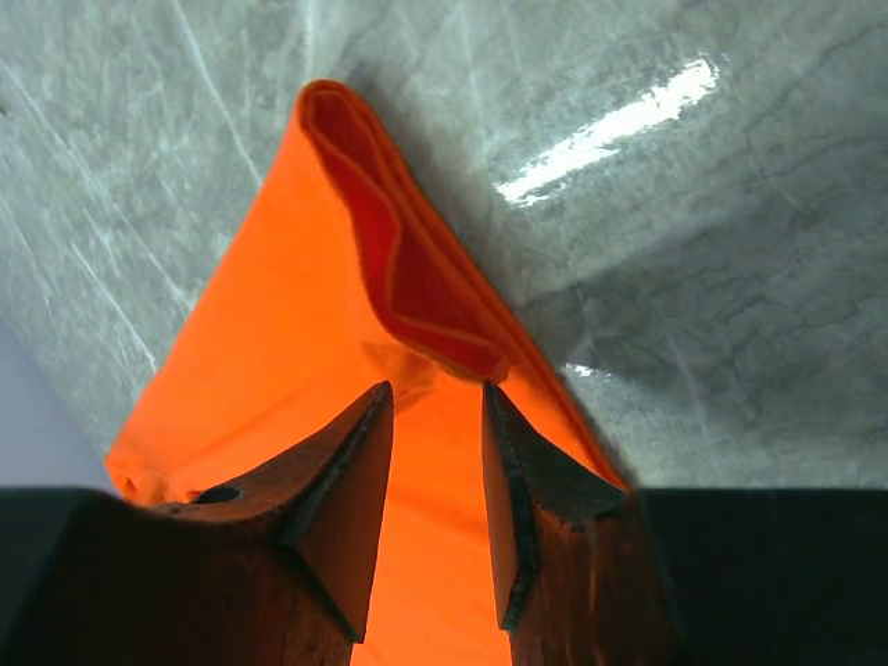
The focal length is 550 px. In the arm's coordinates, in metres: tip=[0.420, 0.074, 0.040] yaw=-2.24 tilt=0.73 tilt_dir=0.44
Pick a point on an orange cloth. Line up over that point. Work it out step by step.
Orange cloth: at (328, 294)
Where the gripper would land: (490, 356)
Offset right in the image ≈ -0.065 m
Offset up in the image ≈ 0.002 m
Image right, in the arm's axes = (cos(yaw), sin(yaw)) = (cos(-2.24), sin(-2.24)) = (-0.620, -0.784)
Image up, in the arm's axes = (-sin(yaw), cos(yaw)) = (0.784, -0.620)
Move = offset right × image right + offset up × image up = -0.065 × (-0.620, -0.784) + 0.002 × (0.784, -0.620) = (0.042, 0.050) m
Target = tip + move = (0.420, 0.074) + (0.042, 0.050) = (0.462, 0.124) m
Distance to move = √(0.042² + 0.050²) = 0.065 m
Lined up before the move (within 0.02 m)? 0.065 ≥ 0.02, so no
